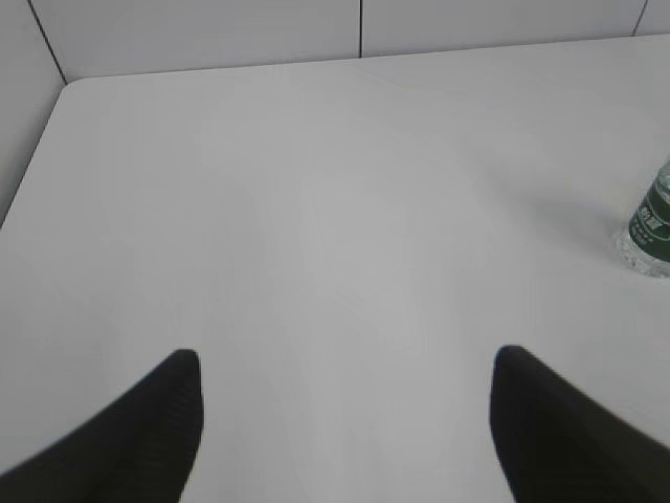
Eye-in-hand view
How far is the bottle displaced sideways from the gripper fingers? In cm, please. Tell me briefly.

25.1 cm right, roughly.

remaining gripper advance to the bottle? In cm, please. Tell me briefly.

I'd say 30.2 cm.

